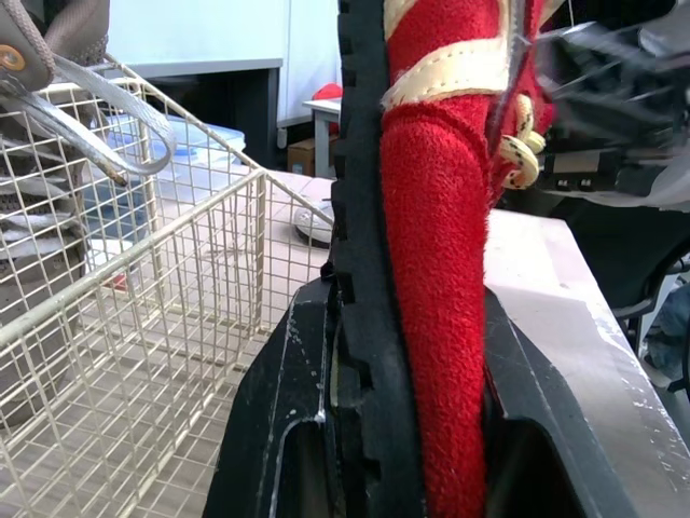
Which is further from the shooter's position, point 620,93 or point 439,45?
point 620,93

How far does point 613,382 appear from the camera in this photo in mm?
324

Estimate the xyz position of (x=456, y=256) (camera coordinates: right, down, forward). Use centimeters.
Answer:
(1.6, 0.0, 6.1)

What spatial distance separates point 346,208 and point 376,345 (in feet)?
0.079

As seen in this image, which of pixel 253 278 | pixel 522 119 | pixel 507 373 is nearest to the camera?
pixel 507 373

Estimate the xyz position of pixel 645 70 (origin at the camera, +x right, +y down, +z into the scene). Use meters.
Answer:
(0.084, -0.052, 0.118)

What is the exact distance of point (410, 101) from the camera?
0.067m

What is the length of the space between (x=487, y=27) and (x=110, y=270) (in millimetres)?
125

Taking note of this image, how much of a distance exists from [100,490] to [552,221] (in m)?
0.610

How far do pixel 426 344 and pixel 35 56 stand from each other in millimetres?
167

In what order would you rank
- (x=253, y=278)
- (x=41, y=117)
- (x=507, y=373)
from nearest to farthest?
(x=507, y=373) → (x=41, y=117) → (x=253, y=278)

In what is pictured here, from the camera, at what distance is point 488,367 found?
63 millimetres

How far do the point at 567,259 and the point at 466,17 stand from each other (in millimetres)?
504

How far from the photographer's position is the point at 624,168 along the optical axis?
0.130m

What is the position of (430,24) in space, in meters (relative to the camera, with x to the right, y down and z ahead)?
(0.014, -0.040, 0.072)

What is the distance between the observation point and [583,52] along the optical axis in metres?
0.124

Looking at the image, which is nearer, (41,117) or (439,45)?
(439,45)

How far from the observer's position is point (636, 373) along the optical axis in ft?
1.105

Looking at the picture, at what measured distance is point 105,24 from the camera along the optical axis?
0.204m

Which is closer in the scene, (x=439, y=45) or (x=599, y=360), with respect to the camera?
(x=439, y=45)

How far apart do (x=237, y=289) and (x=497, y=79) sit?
236 mm

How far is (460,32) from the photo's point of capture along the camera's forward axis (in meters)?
0.070

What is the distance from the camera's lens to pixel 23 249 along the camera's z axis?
179mm
